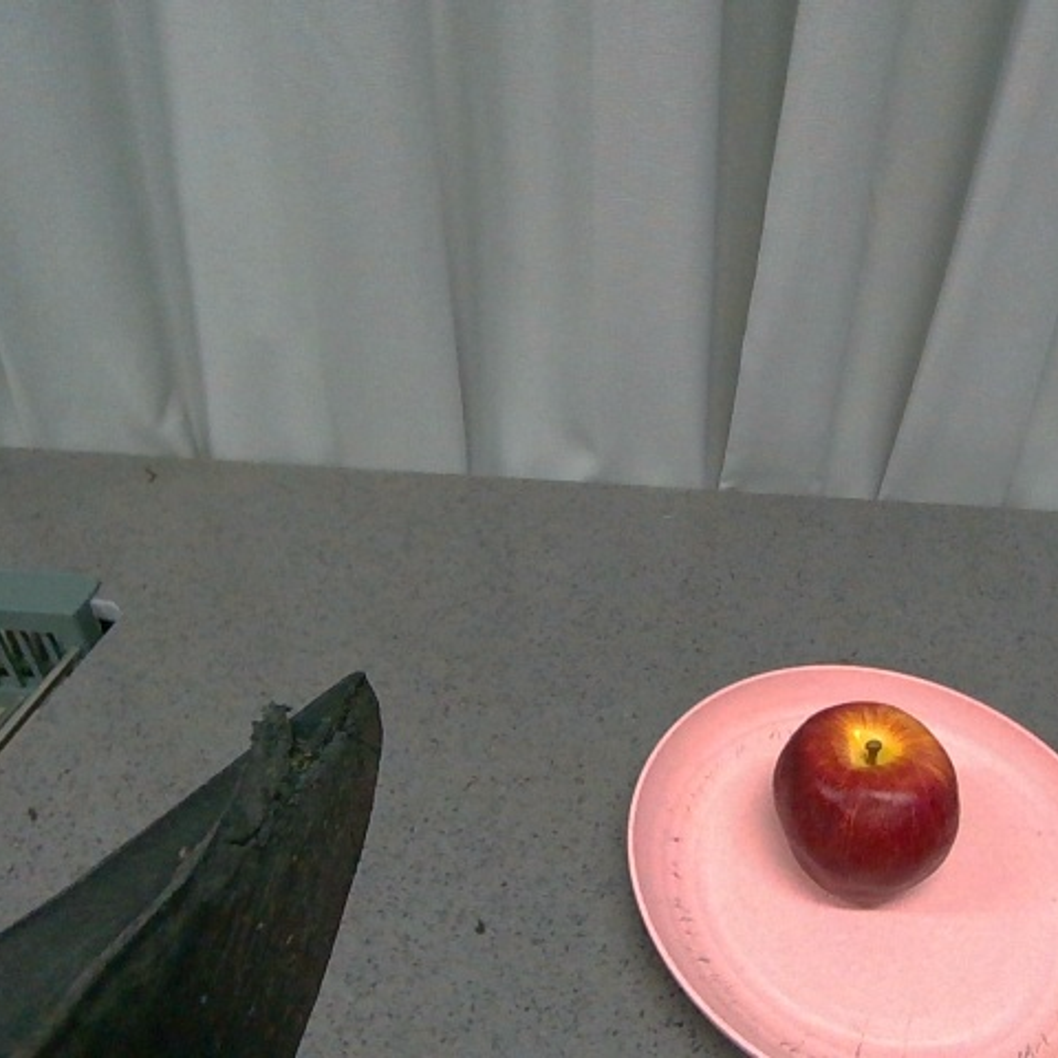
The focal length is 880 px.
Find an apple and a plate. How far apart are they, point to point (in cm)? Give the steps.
Apple: at (865, 781), depth ≈ 35.7 cm
Plate: at (1017, 953), depth ≈ 37.3 cm
Offset across the image ≈ 10.5 cm
Depth offset = 37.3 - 35.7 = 1.6 cm
Total distance = √(offset across the image² + depth offset²) = √(10.5² + 1.6²) = 10.6 cm
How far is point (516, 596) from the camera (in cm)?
57.2
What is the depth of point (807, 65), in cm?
51.9
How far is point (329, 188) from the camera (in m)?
0.58
